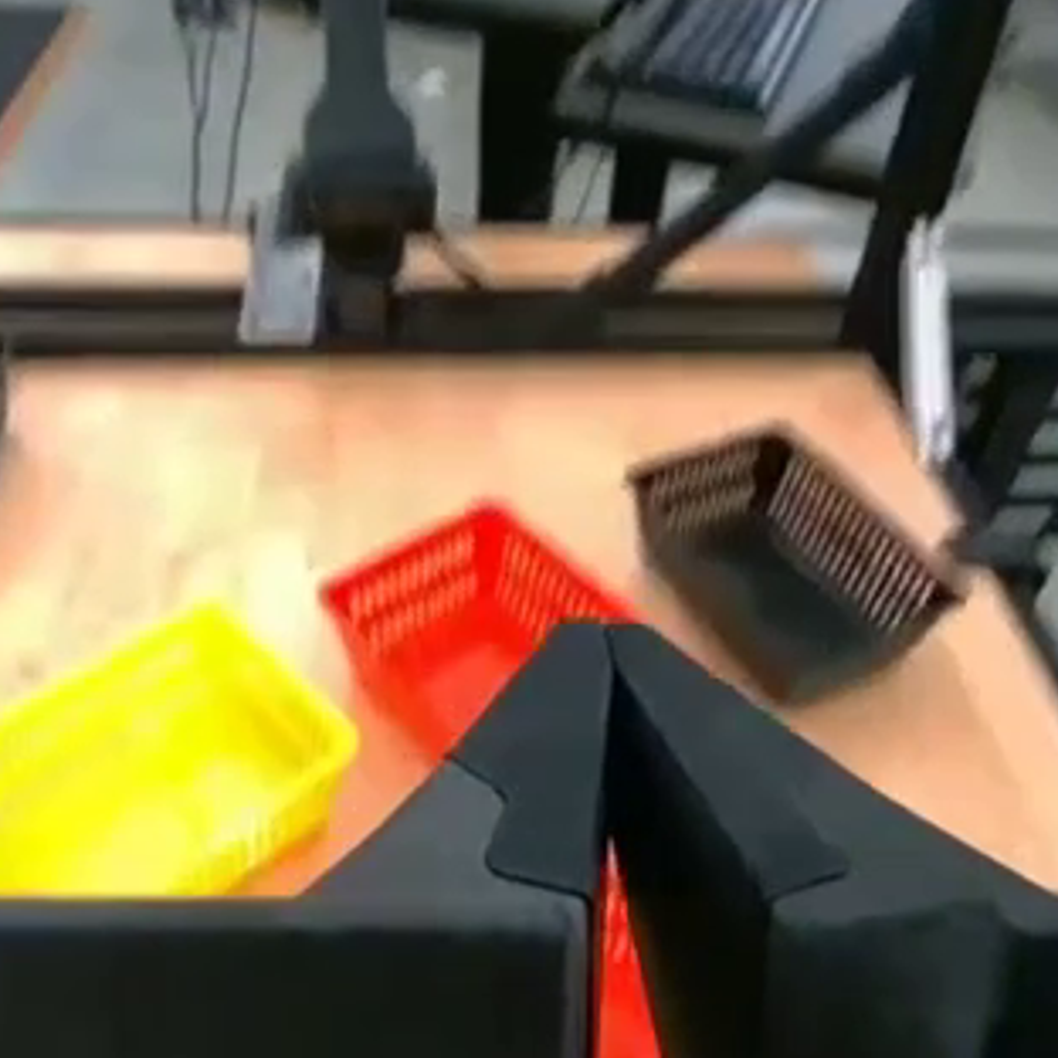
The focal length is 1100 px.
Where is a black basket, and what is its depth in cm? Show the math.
Position in the image: (788, 564)
Edge pixels: (679, 455), (887, 663)
Size in the image = √((887 − 679)² + (663 − 455)²) = 294 px
Real size ≈ 15.8 cm
Depth = focal length × real size / size in the image = 1100 × 15.8 / 294 = 59.1 cm
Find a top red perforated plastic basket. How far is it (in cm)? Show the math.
Position in the image: (449, 608)
Edge pixels: (365, 683), (551, 547)
Size in the image = √((551 − 365)² + (683 − 547)²) = 230 px
Real size ≈ 11.5 cm
Depth = focal length × real size / size in the image = 1100 × 11.5 / 230 = 55.0 cm
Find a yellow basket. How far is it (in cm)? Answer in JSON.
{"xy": [140, 781], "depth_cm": 49.5}
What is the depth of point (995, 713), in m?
0.553
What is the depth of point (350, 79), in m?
0.649
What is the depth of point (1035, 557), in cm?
64.2
